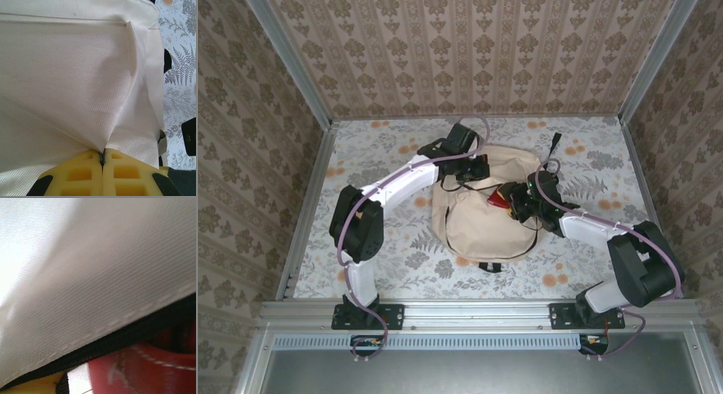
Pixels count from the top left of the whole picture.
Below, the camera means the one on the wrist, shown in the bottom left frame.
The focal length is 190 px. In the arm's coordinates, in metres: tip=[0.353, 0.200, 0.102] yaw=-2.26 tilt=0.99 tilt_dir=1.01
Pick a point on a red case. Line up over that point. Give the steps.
Red case: pixel (153, 380)
Spot straight below the gripper: (109, 379)
Gap right in the image ≈ 0.026 m
Gap up in the image ≈ 0.027 m
Image right, in the arm's axes = (cos(yaw), sin(yaw)) = (cos(-2.26), sin(-2.26)) = (-0.636, -0.772)
Image up, in the arm's axes = (-sin(yaw), cos(yaw)) = (0.772, -0.636)
Move = gap right × image right + gap up × image up = 0.026 × (-0.636, -0.772) + 0.027 × (0.772, -0.636) = (0.004, -0.037) m
New position = tip + move = (0.353, 0.200) + (0.004, -0.037) = (0.357, 0.163) m
Length of the move = √(0.004² + (-0.037)²) = 0.037 m
Lined up before moving (within 0.02 m)? 0.037 ≥ 0.02, so no
